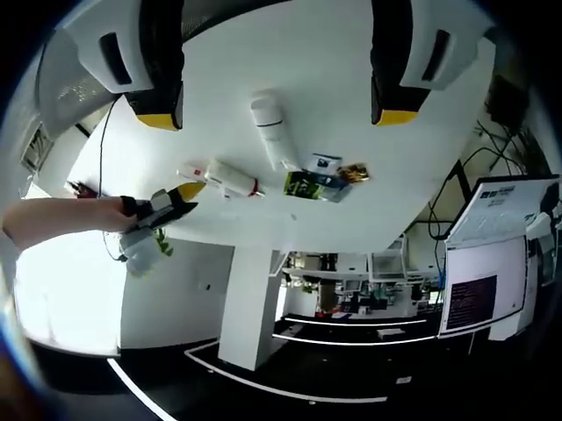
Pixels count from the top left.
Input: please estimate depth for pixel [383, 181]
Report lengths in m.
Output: Roughly 0.384 meters
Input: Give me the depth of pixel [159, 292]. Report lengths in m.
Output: Roughly 2.286 meters
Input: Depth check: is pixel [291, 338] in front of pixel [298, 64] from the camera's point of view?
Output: No
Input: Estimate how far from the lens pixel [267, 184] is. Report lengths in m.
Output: Roughly 0.478 meters
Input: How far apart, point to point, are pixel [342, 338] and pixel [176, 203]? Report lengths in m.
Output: Roughly 6.539 meters
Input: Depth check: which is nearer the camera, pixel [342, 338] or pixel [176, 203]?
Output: Pixel [176, 203]
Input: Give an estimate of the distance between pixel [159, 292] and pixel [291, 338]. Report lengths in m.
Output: Roughly 4.084 meters
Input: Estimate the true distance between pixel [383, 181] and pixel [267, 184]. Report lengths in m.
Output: Roughly 0.291 meters
